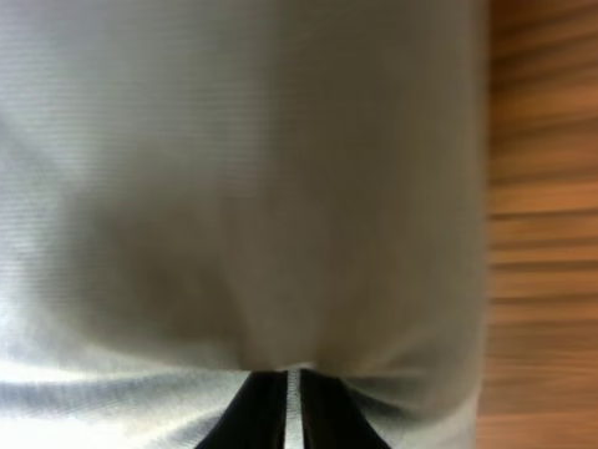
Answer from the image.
depth at the surface at (277, 351)	9.0 cm
the surface at (219, 233) depth	8.0 cm
the surface at (102, 263) observed depth	8.5 cm
the surface at (275, 331) depth estimate	8.8 cm
camera-to-surface at (141, 112) distance	6.9 cm
the surface at (6, 308)–the surface at (141, 112) distance	6.0 cm
camera-to-surface at (6, 308) distance	9.1 cm
the surface at (313, 245) observed depth	8.0 cm
